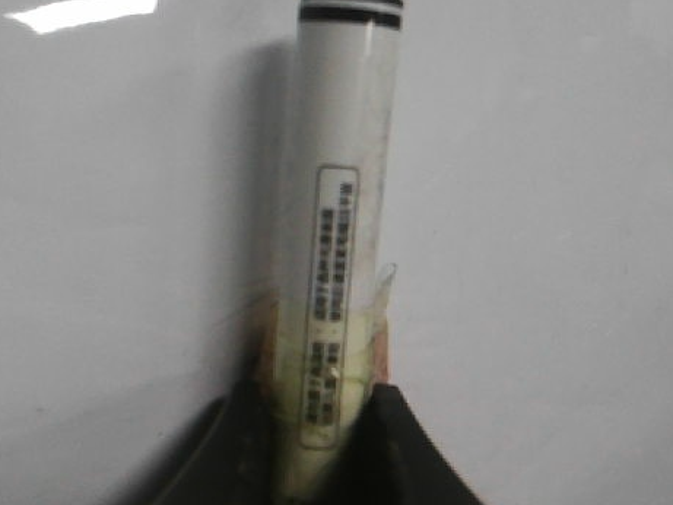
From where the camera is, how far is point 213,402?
0.117 metres

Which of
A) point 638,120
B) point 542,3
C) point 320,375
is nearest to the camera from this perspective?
point 320,375

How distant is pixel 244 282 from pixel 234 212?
1.2cm

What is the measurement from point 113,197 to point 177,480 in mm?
40

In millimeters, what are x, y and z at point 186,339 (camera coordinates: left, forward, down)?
(23, 112, 14)

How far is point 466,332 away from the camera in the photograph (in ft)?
0.478

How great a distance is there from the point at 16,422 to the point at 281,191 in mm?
51

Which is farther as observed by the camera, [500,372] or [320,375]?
[500,372]

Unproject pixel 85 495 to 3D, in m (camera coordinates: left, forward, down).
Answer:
(0.038, 0.110, 0.037)

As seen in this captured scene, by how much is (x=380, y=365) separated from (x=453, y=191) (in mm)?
35

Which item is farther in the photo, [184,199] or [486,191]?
[486,191]

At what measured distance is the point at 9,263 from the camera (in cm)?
9.6

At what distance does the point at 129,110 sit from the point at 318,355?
43mm

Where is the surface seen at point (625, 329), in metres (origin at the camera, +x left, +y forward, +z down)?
(-0.068, 0.174, 0.018)

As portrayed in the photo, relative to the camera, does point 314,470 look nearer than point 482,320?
Yes

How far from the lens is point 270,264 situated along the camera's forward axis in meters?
0.117

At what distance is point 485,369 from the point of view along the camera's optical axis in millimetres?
151

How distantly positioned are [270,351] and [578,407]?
3.54 inches

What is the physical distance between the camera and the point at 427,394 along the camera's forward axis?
144 mm

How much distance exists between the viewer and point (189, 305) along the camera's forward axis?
0.363 ft

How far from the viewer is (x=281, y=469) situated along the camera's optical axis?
3.98 inches

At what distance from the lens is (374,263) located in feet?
0.329

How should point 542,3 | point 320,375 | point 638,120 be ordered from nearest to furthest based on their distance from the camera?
point 320,375
point 542,3
point 638,120
